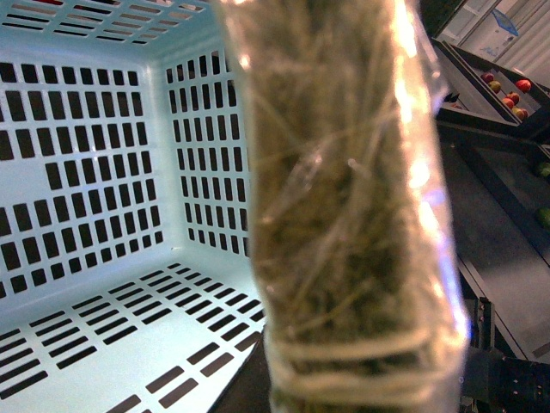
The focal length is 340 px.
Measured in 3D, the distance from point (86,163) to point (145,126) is 69 mm.
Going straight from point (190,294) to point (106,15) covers 227 mm.
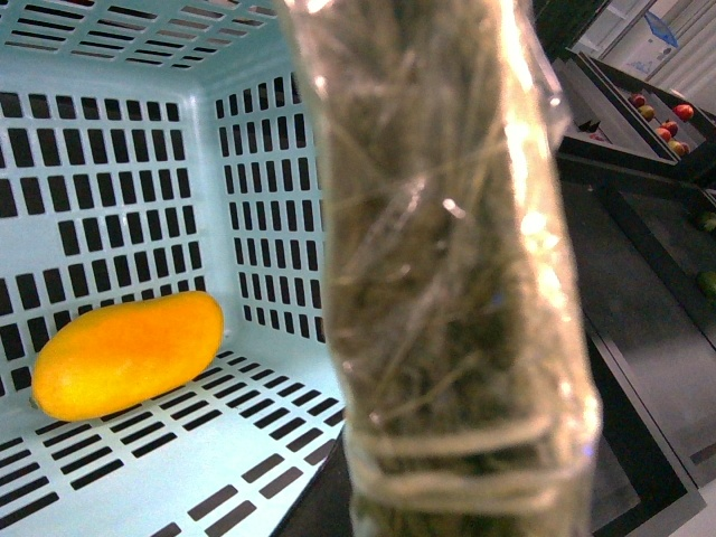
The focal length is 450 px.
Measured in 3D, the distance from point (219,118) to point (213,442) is 223 mm.
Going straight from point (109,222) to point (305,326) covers 151 mm.
